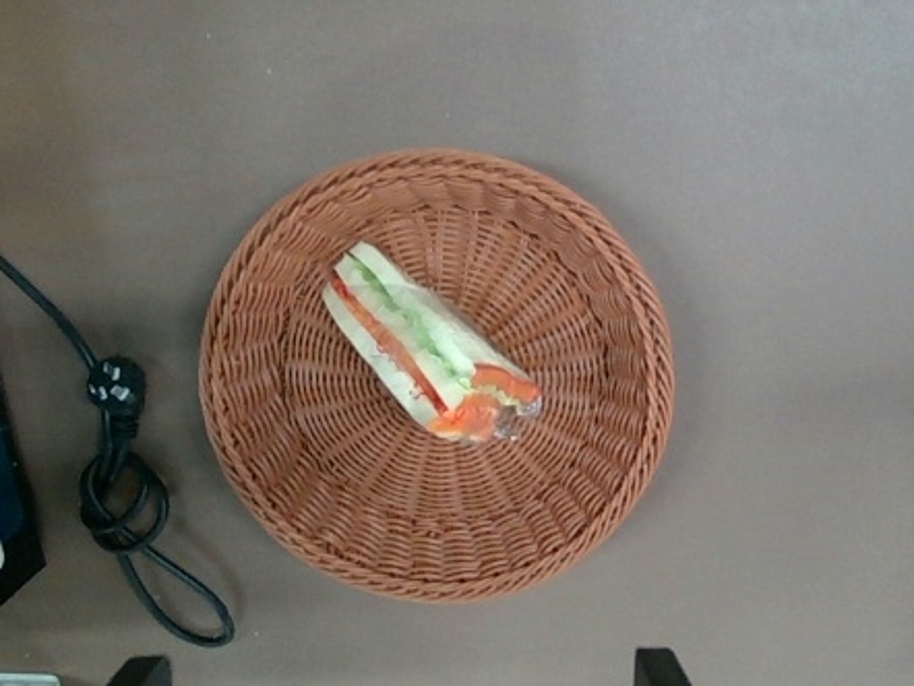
Vertically in the image, from the basket at (286,470) to the sandwich: up or down?
up
Is the basket at (286,470) slimmer than 58 centimeters?
yes
Given that the sandwich won't move, must the basket at (286,470) go left or right to reach it?
right
